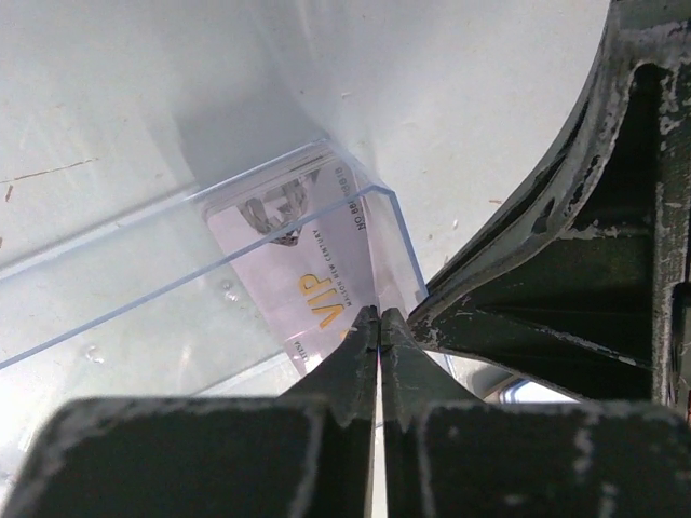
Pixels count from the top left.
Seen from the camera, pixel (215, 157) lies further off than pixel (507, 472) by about 0.15 m.
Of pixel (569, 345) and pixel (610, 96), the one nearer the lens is pixel (610, 96).
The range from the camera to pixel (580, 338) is 0.12 m.
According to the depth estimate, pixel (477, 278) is 0.12 m from the camera.
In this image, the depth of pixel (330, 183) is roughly 0.17 m.
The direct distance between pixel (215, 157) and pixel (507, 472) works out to 0.17 m.
